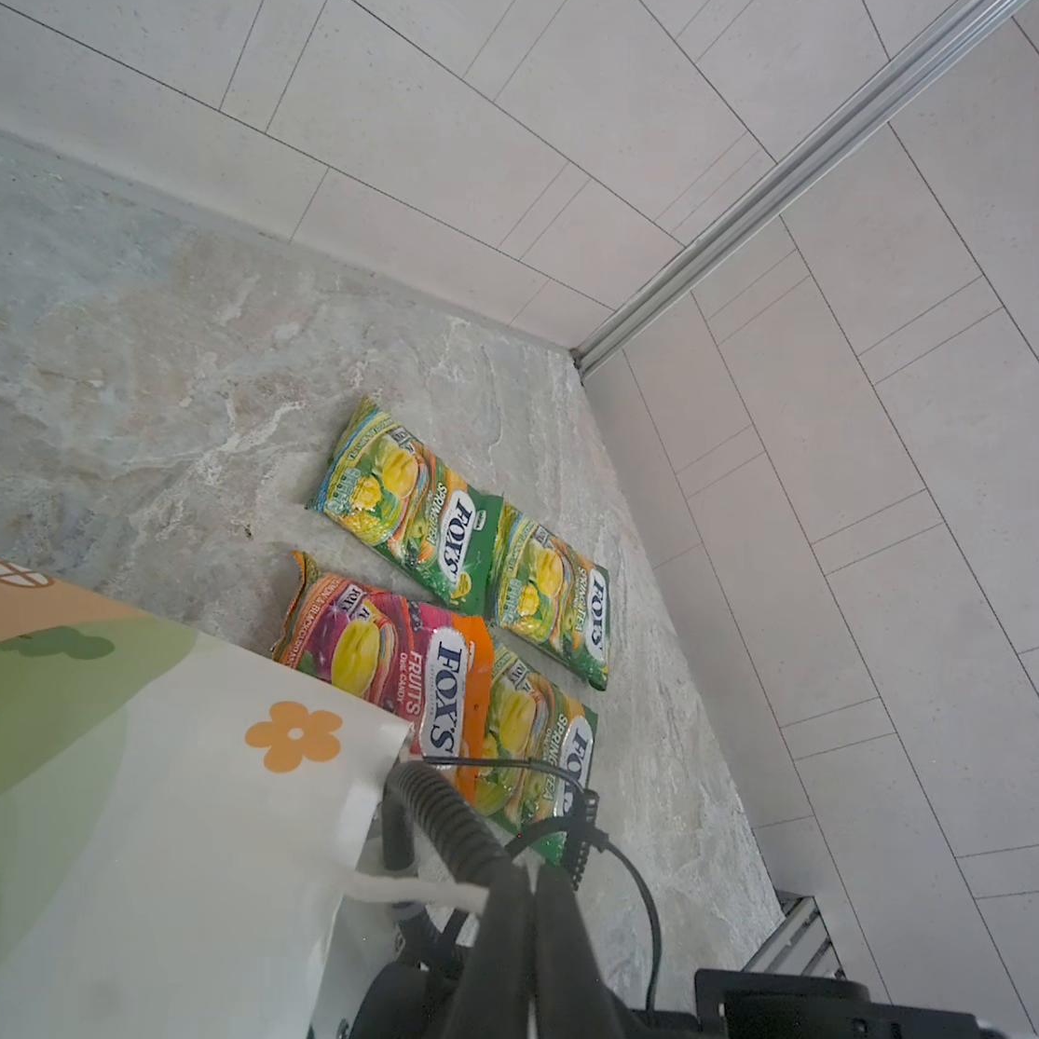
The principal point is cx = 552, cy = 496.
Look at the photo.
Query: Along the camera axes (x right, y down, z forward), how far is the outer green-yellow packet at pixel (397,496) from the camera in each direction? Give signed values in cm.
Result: (-10.8, -3.3, 52.5)
